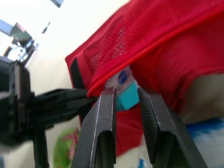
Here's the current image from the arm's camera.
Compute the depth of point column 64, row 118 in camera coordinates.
14.4 centimetres.
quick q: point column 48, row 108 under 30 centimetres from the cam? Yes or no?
Yes.
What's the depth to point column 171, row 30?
8.9 centimetres.
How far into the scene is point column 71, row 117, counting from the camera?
14.6 centimetres.
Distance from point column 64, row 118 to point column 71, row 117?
0.6 centimetres.
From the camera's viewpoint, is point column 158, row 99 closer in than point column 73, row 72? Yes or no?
Yes.
